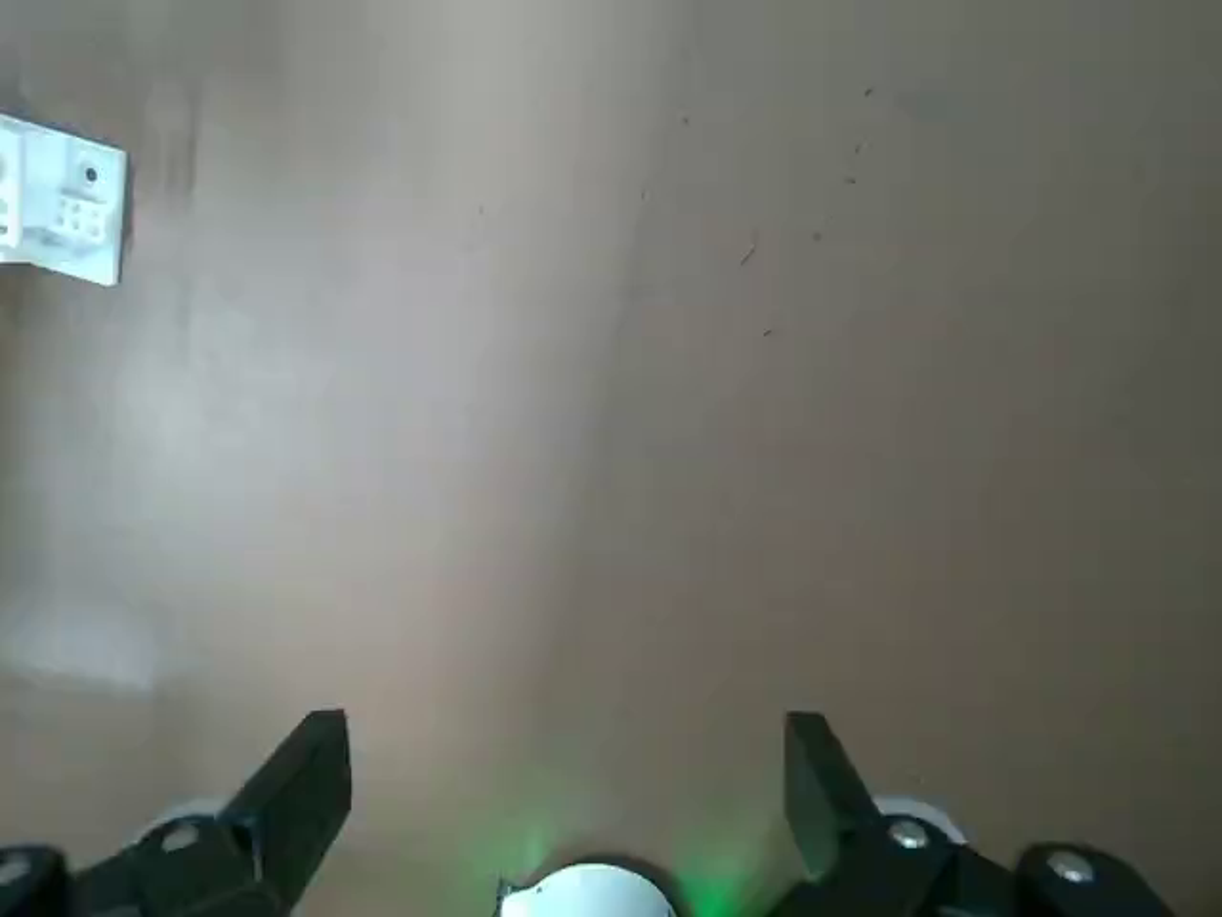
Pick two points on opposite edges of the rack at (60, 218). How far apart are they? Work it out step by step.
Actual size ~ 10.0 cm
Edges: (53, 271), (66, 132)
Size in the image = sqrt((66 - 53)**2 + (271 - 132)**2) = 140 px
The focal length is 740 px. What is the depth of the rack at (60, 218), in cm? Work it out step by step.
Distance from the camera = focal length * actual size / size in the image = 740 * 10.0 / 140 = 52.9 cm
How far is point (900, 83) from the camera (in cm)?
48.8
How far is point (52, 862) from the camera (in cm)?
9.3
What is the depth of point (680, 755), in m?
0.649
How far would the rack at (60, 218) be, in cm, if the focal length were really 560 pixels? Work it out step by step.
Distance from the camera = focal length * actual size / size in the image = 560 * 10.0 / 140 = 40.0 cm
